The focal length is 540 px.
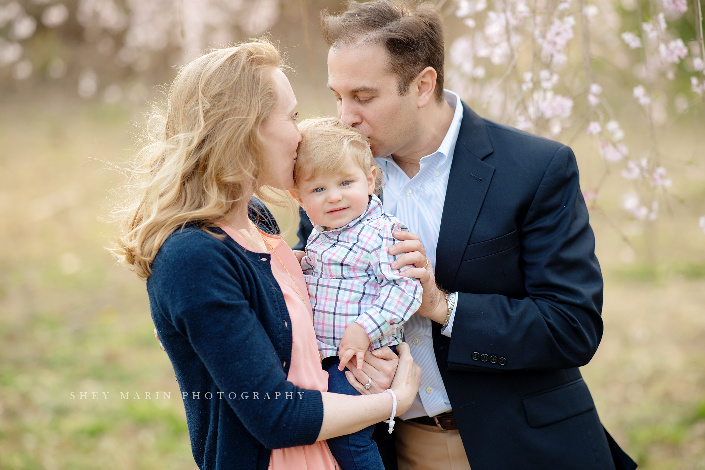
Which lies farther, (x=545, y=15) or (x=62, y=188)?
(x=62, y=188)

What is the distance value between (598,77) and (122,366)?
4.61 m

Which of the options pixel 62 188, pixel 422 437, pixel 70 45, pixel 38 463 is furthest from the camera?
pixel 70 45

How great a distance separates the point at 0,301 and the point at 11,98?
6651 millimetres

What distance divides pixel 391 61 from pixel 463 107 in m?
0.34

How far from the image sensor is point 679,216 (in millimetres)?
7223

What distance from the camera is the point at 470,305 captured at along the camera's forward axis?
178cm

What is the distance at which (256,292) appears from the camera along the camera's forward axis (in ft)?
4.86

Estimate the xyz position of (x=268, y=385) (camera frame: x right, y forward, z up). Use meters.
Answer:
(-0.21, 1.36, -0.38)

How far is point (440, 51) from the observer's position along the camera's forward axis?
225cm

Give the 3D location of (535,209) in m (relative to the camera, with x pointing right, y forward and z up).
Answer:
(0.61, 1.81, 0.09)

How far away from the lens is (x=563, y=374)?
1.93 m

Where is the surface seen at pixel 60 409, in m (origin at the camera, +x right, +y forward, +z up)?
(-2.10, 3.89, -1.25)

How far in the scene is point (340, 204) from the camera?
179 centimetres

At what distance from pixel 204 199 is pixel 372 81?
0.88 metres

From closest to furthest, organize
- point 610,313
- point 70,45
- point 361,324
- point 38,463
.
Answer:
1. point 361,324
2. point 38,463
3. point 610,313
4. point 70,45

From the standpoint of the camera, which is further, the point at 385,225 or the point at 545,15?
the point at 545,15

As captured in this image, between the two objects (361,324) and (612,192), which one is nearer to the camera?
(361,324)

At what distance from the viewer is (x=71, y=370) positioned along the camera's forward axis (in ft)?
14.3

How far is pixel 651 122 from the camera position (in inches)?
89.4

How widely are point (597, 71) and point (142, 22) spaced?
7.25m

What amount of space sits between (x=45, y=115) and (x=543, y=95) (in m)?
9.88

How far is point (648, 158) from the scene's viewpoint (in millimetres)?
2621
